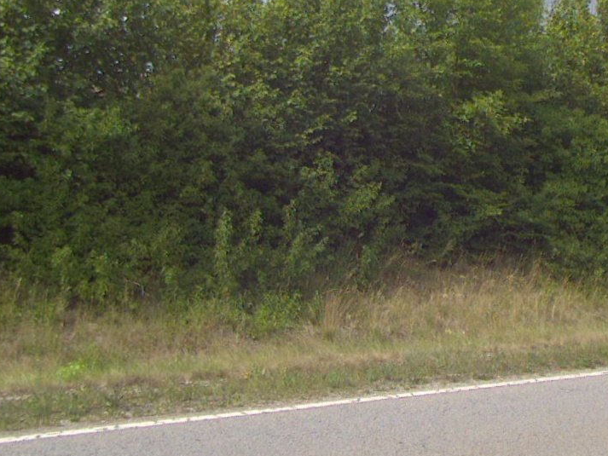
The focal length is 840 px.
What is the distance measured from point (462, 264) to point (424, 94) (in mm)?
2806

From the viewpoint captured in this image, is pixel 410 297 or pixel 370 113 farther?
pixel 370 113

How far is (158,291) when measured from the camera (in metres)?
10.6

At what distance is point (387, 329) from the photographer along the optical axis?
36.8 ft

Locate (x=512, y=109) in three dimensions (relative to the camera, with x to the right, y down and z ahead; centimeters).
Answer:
(343, -187, 1357)

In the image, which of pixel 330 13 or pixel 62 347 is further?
pixel 330 13

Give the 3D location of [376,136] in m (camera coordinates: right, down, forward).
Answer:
(1.18, -1.41, 13.47)

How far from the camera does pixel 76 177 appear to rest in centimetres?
1073

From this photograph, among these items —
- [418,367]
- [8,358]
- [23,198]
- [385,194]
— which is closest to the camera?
[418,367]

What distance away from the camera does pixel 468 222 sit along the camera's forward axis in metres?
13.7

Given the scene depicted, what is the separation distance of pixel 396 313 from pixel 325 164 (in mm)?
2325

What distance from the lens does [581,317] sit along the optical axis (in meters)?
12.8

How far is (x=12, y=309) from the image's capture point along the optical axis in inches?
381

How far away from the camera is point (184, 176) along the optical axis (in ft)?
37.1

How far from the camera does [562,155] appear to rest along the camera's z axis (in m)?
15.0

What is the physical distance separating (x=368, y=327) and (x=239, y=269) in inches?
77.7

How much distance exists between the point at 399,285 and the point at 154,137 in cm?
406

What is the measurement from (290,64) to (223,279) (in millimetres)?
3366

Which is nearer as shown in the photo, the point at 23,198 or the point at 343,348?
the point at 343,348

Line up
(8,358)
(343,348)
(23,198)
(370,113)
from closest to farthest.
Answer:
1. (8,358)
2. (343,348)
3. (23,198)
4. (370,113)

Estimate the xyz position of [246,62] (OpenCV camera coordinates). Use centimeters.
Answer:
(-84, -232, 1227)

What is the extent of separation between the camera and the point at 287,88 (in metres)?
13.1

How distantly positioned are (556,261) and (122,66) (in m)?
7.99
